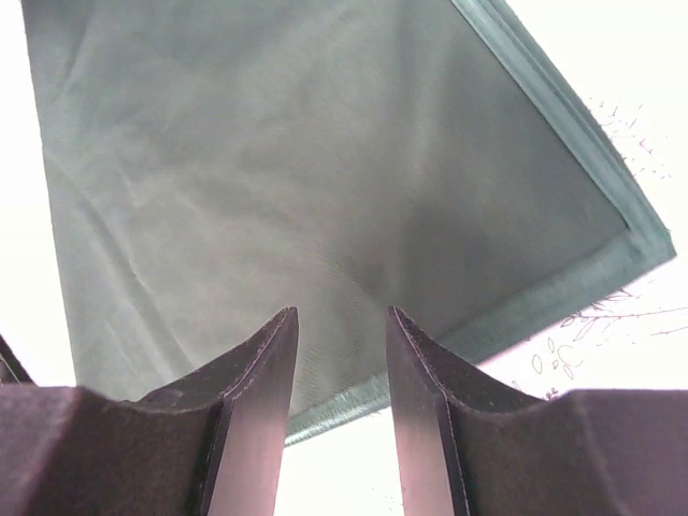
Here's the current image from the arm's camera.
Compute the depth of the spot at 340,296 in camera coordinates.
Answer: Estimated at 18.4 centimetres.
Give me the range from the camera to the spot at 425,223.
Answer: 15.5 centimetres or so.
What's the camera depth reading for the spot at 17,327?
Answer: About 38.9 centimetres.
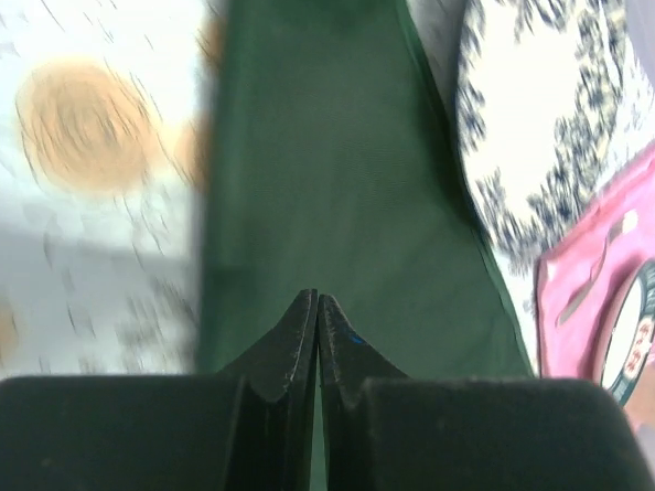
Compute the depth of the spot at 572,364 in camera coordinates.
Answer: Estimated at 45.2 centimetres.
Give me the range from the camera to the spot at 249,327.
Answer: 18.1 centimetres or so.
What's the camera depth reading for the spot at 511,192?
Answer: About 28.5 centimetres.
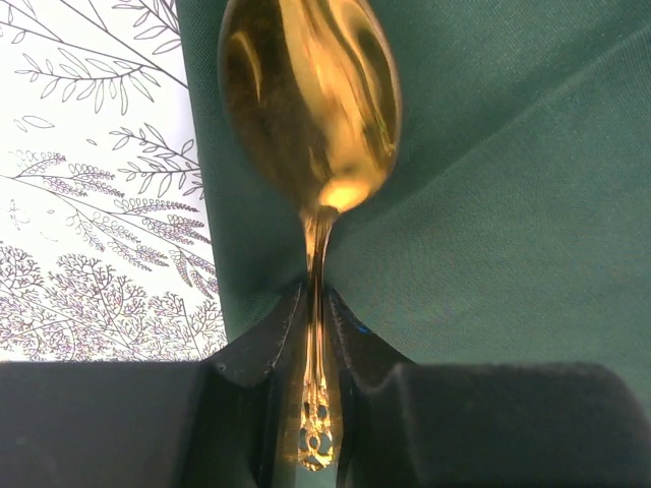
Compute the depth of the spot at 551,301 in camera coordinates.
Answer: Estimated at 14.5 centimetres.
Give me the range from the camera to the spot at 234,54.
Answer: 9.9 centimetres or so.
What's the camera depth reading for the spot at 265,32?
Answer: About 9.5 centimetres.
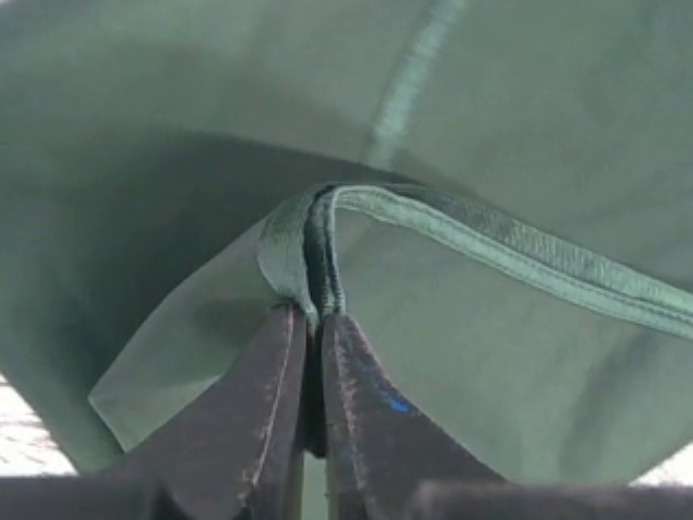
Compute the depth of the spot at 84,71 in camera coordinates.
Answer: Estimated at 18.1 centimetres.
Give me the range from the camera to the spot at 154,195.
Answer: 20.4 centimetres or so.
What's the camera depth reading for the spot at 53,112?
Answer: About 18.2 centimetres.
